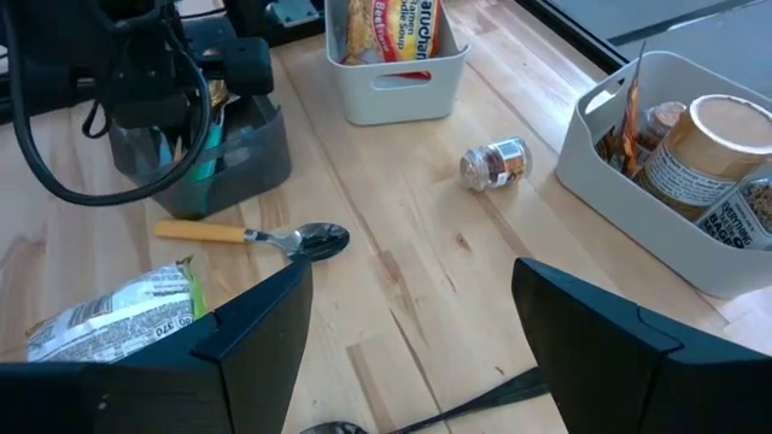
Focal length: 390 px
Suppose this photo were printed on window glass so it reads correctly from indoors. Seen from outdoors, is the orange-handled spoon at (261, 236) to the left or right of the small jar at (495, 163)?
right
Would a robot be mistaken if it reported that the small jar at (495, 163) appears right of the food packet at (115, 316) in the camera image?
no
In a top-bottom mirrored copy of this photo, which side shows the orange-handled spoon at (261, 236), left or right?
left
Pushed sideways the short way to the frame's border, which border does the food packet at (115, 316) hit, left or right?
left
